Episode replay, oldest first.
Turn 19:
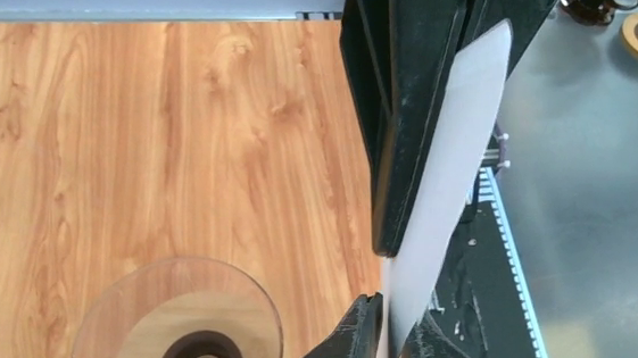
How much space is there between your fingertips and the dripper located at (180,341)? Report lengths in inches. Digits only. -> 10.1
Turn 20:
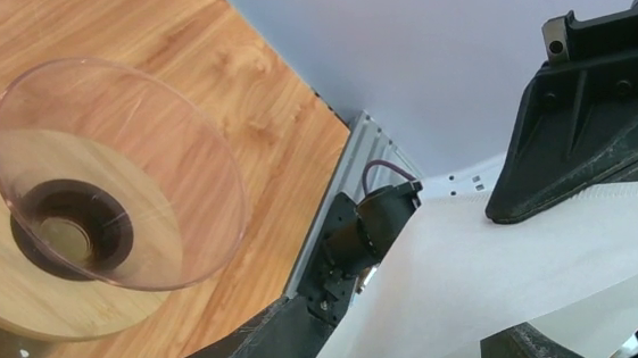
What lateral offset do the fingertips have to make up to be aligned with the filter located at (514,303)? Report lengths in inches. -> right: 1.4
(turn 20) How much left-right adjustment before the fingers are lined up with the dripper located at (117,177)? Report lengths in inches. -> left: 6.5
